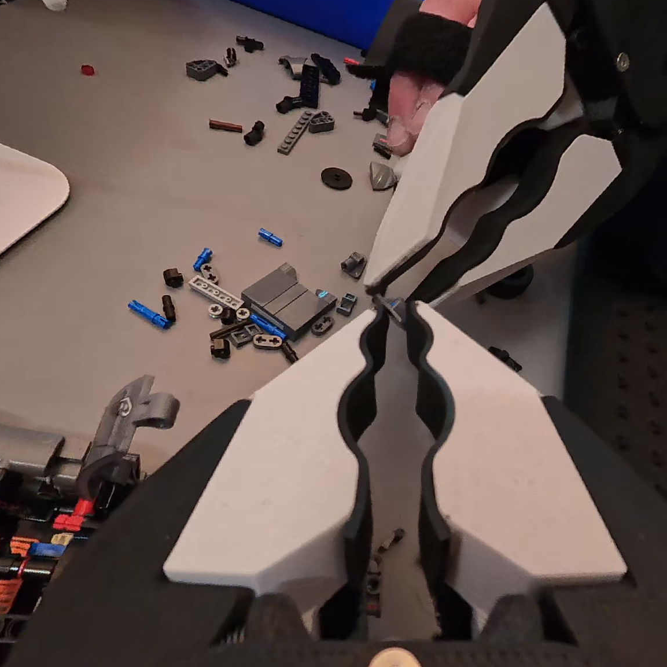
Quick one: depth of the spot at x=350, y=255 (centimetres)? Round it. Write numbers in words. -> Thirty-three centimetres.
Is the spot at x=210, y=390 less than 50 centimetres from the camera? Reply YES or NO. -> YES.
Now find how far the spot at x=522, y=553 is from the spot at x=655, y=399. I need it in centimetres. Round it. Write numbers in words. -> Twenty-seven centimetres.
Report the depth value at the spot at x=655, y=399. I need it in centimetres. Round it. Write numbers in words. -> Twenty-six centimetres.
